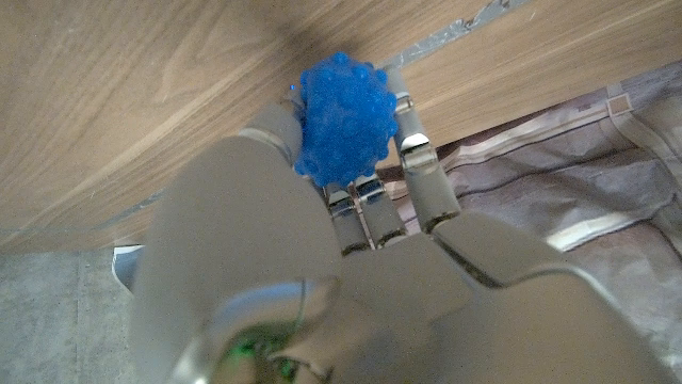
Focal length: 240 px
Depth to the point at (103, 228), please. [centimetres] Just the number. 47.1
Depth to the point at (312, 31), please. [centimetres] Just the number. 15.4
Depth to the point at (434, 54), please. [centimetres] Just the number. 20.1
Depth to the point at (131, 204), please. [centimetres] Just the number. 37.8
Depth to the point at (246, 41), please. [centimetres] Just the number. 15.1
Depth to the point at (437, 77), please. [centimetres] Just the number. 23.1
